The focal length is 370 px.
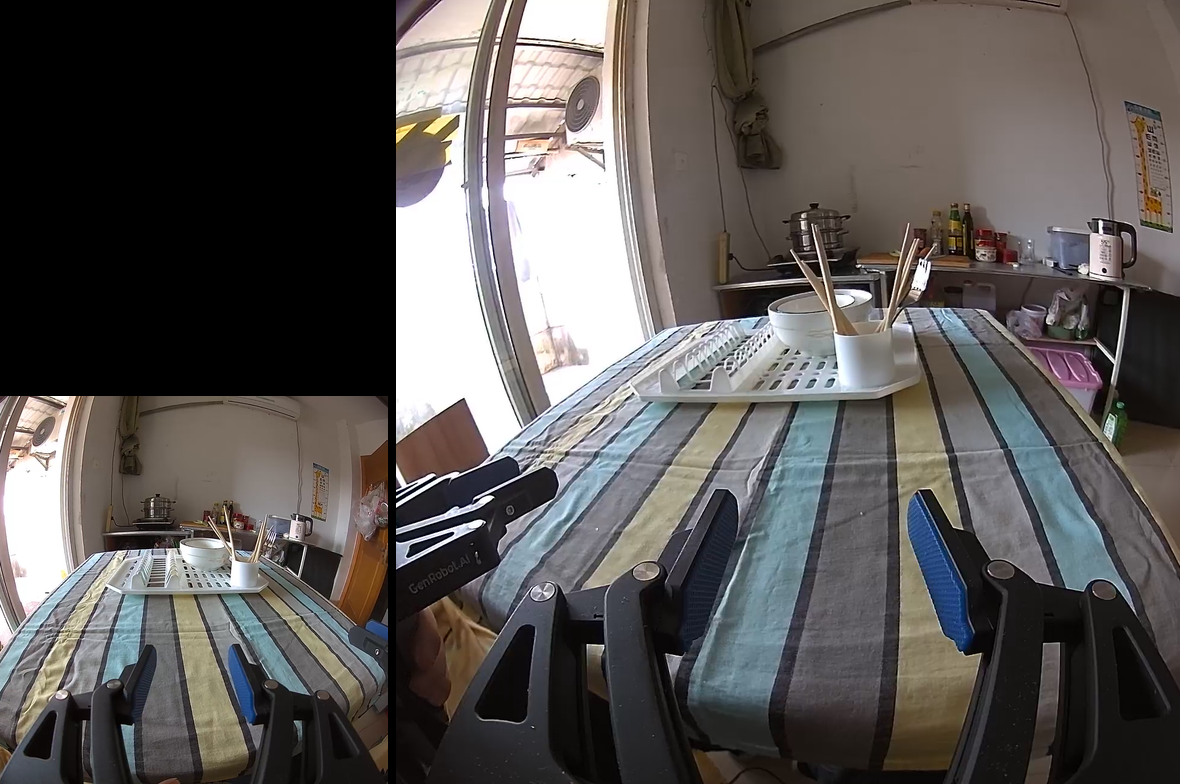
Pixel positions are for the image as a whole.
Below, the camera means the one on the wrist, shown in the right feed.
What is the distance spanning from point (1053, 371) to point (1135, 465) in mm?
578

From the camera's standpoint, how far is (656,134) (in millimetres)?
1151

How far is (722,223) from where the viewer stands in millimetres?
1582

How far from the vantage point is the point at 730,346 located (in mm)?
627

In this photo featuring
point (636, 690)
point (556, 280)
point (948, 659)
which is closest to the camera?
point (636, 690)

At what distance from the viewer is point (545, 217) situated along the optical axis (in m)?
2.34

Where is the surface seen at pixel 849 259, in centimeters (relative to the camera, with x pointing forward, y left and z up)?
(154.0, -25.7, 58.1)

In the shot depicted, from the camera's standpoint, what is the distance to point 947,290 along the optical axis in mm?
1558

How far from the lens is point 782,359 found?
21.66 inches

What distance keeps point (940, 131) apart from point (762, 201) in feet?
3.28

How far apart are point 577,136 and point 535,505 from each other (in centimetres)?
268.9

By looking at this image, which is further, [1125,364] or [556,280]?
[556,280]

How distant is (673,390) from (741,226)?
149.1 centimetres

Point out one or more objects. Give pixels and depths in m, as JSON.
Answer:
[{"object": "white dish rack tray", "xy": [714, 390], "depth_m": 0.456}, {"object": "fork", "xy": [920, 274], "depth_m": 0.385}, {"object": "white utensil cup", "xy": [863, 360], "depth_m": 0.395}]

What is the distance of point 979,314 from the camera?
0.68m

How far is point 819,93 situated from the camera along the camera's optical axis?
1459 mm

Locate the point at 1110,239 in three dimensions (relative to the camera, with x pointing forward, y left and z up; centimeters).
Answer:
(87.1, -114.5, 57.4)

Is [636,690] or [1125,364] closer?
[636,690]
